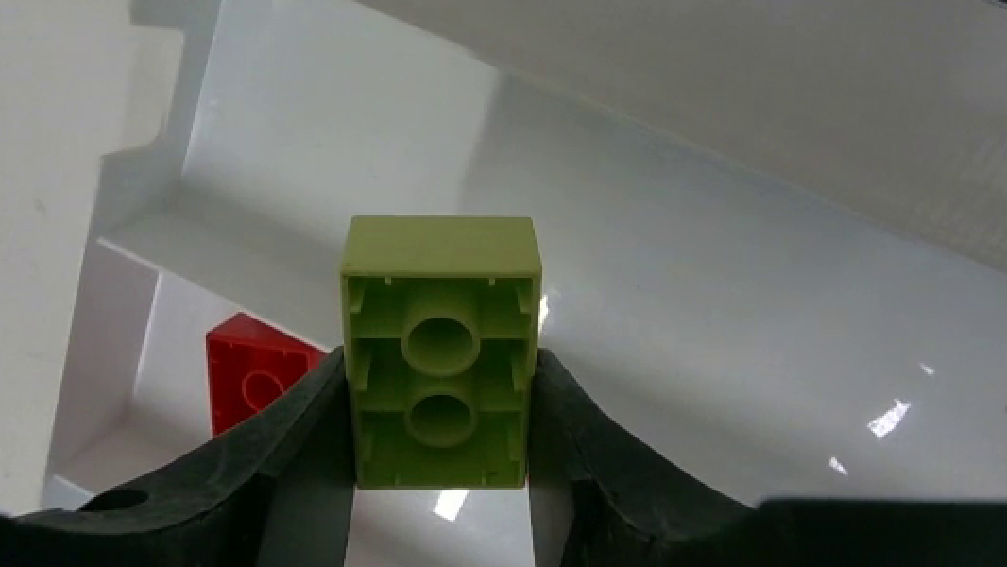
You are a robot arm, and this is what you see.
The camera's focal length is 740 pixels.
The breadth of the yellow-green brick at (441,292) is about 3 cm.
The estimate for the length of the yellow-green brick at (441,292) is 5 cm.
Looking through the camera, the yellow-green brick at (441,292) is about 12 cm away.
